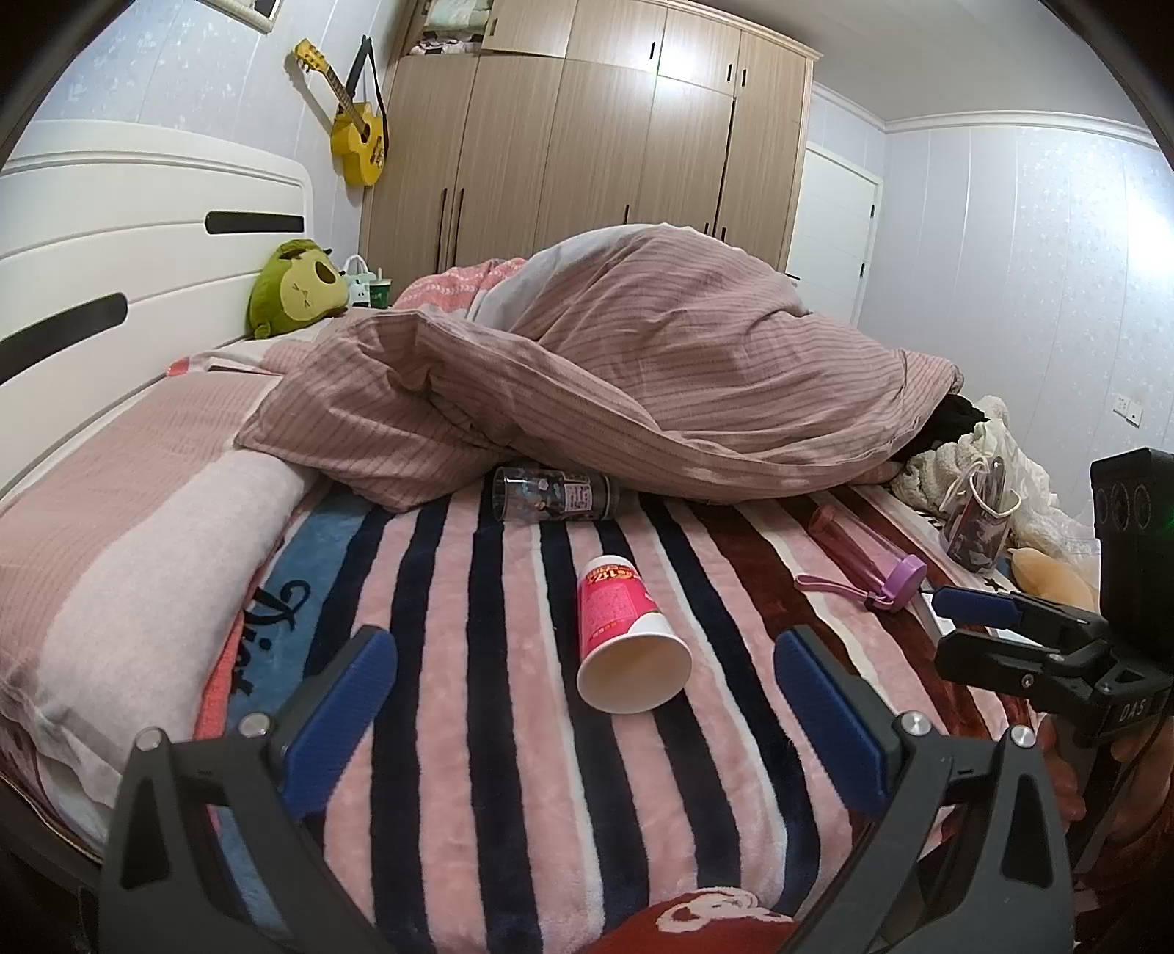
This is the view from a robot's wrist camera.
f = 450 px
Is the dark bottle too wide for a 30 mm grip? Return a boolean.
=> true
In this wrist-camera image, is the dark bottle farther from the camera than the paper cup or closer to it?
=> farther
